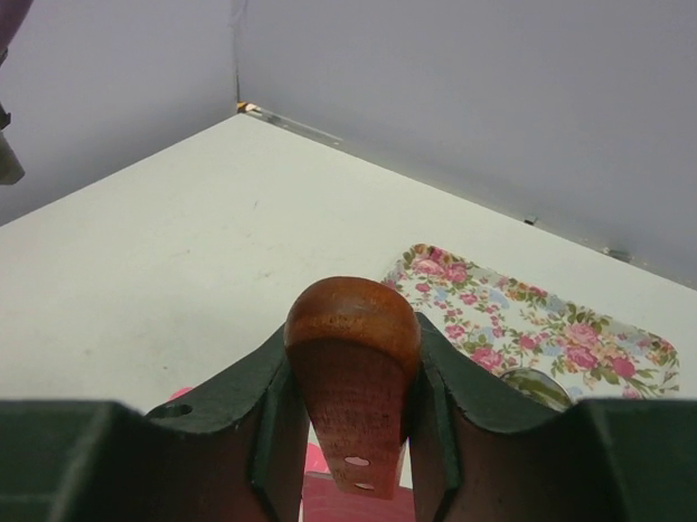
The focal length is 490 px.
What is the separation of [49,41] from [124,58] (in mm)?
100

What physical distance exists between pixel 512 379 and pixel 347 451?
34.4 centimetres

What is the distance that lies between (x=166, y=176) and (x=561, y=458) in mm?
679

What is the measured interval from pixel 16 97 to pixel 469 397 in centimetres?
65.1

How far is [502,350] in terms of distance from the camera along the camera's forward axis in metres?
0.46

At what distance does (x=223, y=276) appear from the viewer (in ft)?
1.70

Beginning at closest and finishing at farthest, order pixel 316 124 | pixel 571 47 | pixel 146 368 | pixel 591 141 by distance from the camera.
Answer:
pixel 146 368 → pixel 571 47 → pixel 591 141 → pixel 316 124

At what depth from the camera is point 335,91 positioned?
2.451 feet

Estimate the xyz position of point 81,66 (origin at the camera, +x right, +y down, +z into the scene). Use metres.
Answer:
(-0.328, -0.239, 0.605)

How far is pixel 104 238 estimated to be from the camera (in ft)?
1.80

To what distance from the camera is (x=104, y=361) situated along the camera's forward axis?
1.399 feet

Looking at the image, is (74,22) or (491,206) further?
(491,206)

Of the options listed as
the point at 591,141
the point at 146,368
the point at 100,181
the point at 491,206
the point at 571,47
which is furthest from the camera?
the point at 491,206

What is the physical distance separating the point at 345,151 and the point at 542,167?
0.30 meters

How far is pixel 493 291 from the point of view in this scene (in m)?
0.52

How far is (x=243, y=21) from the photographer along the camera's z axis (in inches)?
30.31

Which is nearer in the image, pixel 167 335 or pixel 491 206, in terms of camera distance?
pixel 167 335

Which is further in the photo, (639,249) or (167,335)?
(639,249)

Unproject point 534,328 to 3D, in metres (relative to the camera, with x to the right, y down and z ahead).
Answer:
(0.190, 0.069, 0.488)

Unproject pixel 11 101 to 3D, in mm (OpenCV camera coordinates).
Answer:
(-377, -179, 555)

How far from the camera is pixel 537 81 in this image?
0.58m

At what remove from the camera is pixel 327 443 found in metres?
0.13

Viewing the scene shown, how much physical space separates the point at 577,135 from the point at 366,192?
0.27m
